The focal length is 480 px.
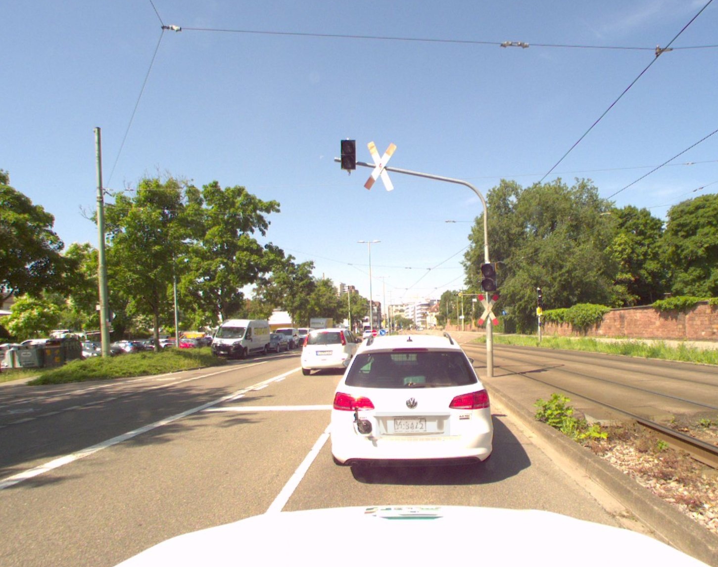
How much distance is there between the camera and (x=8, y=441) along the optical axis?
736 centimetres

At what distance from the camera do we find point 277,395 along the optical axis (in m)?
11.1

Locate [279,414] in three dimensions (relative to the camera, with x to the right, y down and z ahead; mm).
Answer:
(-1376, 2321, 8486)

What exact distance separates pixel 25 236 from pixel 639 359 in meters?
25.5

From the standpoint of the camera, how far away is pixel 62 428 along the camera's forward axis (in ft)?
26.6

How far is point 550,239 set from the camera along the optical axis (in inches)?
1920

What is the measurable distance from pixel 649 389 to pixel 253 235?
3142cm

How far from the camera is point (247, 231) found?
3585 cm

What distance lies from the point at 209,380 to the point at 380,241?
34674mm

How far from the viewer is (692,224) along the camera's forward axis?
7248cm

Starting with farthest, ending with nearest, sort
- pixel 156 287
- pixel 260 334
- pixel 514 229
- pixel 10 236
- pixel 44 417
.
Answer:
pixel 514 229 → pixel 260 334 → pixel 156 287 → pixel 10 236 → pixel 44 417

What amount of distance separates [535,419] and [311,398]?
5251 millimetres

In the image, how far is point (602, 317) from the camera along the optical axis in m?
33.8

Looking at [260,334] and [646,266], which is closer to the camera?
[260,334]

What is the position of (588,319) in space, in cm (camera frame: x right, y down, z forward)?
(1778, 278, 3551)

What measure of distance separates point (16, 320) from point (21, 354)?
85.7ft

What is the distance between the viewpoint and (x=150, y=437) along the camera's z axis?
7039 millimetres

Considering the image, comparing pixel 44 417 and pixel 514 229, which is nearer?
pixel 44 417

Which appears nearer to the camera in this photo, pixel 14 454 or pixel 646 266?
pixel 14 454

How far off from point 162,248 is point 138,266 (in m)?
1.62

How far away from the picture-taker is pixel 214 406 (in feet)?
32.4

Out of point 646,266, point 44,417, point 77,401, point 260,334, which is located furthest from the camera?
point 646,266

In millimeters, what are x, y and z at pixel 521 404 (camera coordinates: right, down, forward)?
(2816, 2062, 7892)
